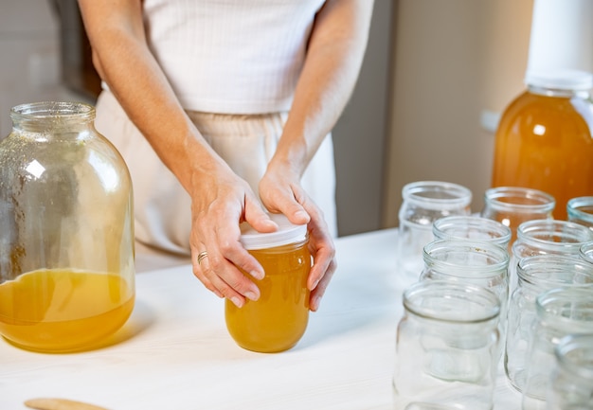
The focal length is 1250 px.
(1) Could you tell me whether the glass jar of honey located at (274, 290) would fit into a gap 0.2 feet wide? Write 1 for yes and 0 for no.
Solution: 0
(2) check: width of the empty glass jar located at (423, 218) < 0.5 feet? Write 1 for yes and 0 for no.
Solution: 1
(3) What depth would a depth sensor at the camera report for the empty glass jar located at (423, 218)? Round it.
Solution: Roughly 5 feet.
